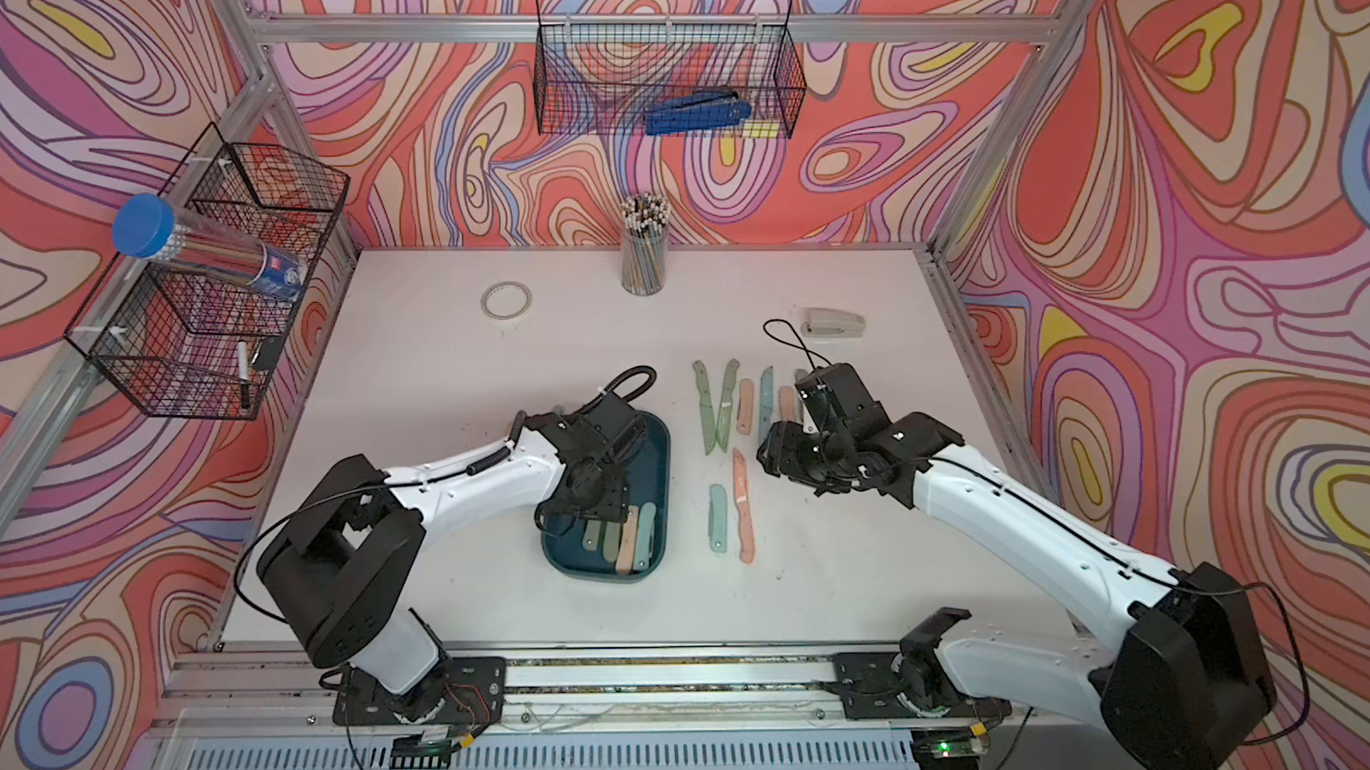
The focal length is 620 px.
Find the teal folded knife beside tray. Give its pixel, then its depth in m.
(717, 493), 0.910 m
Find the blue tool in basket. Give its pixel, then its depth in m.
(689, 114), 0.839 m
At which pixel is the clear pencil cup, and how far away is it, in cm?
(644, 249), 106.6 cm
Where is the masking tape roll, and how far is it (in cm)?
(504, 300), 114.4 cm
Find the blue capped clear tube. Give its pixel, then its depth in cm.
(146, 225), 63.8 cm
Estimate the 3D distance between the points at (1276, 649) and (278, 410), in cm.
130.3
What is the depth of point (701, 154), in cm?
111.9
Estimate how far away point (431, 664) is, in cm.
63.6
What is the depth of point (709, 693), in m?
0.760
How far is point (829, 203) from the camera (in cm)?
119.0
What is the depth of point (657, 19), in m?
0.903
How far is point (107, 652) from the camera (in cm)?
67.3
